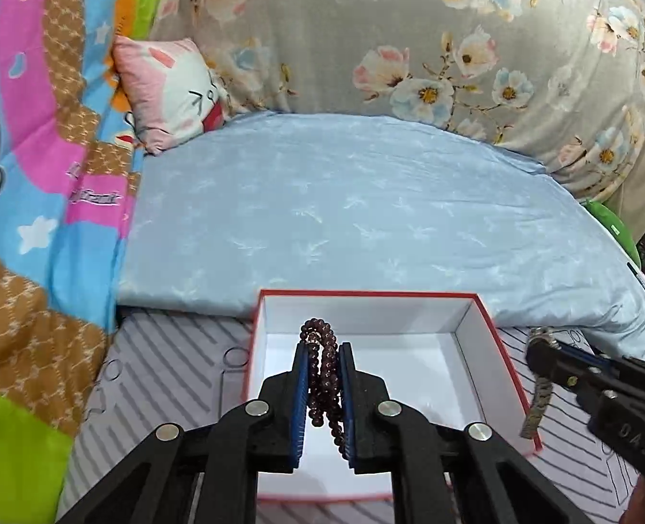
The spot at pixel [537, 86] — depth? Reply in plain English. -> It's about 696 mm away.
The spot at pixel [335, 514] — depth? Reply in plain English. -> It's about 166 mm away.
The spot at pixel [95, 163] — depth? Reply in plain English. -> It's about 393 mm away.
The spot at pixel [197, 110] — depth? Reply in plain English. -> It's about 676 mm away.
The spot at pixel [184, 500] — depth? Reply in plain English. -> It's about 45 mm away.
